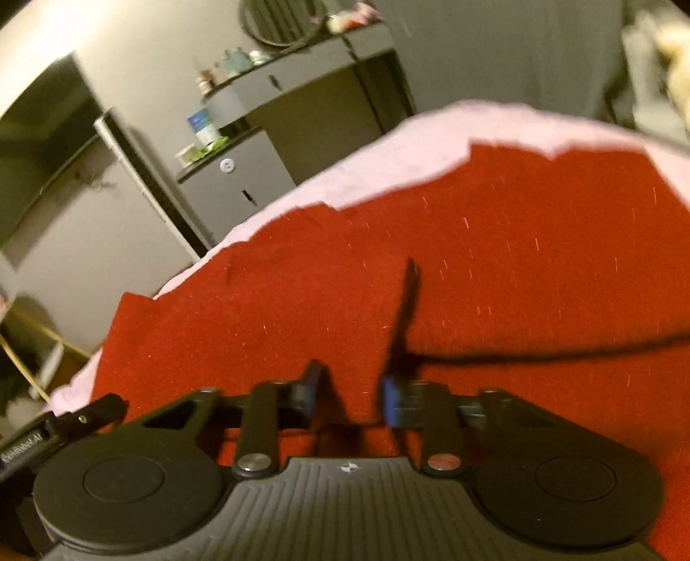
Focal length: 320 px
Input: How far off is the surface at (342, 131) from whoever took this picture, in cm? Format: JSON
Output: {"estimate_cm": 163.4}
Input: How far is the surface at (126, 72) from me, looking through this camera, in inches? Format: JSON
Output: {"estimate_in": 37.3}
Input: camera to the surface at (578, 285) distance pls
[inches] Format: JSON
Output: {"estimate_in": 5.3}
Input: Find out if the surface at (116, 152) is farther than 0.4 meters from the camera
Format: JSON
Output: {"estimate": true}
